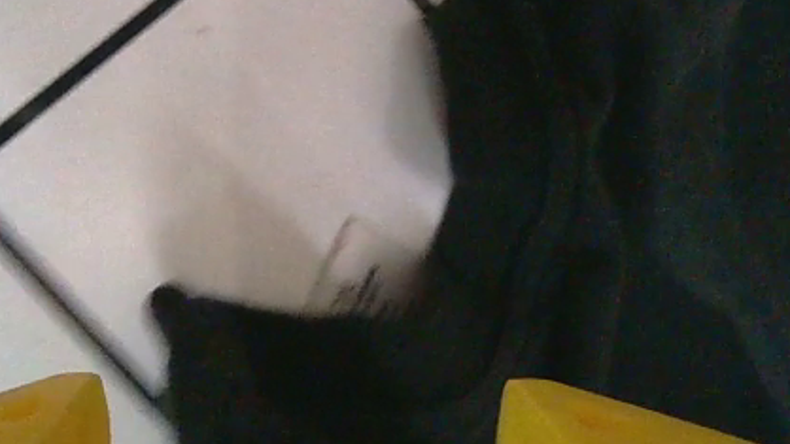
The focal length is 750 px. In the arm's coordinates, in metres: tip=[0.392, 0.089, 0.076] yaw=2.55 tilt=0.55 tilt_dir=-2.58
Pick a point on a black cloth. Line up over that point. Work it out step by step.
Black cloth: pixel (668, 237)
Where the gripper would land: (228, 317)
Offset right in the image ≈ 0.106 m
Offset up in the image ≈ 0.015 m
Image right, in the arm's axes = (cos(yaw), sin(yaw)) = (cos(2.55), sin(2.55)) = (-0.830, 0.558)
Image up, in the arm's axes = (-sin(yaw), cos(yaw)) = (-0.558, -0.830)
Move = offset right × image right + offset up × image up = 0.106 × (-0.830, 0.558) + 0.015 × (-0.558, -0.830) = (-0.096, 0.047) m
Goal = tip + move = (0.392, 0.089) + (-0.096, 0.047) = (0.296, 0.136) m
Length of the move = √((-0.096)² + 0.047²) = 0.107 m
Lined up before the move (within 0.02 m)? 0.107 ≥ 0.02, so no
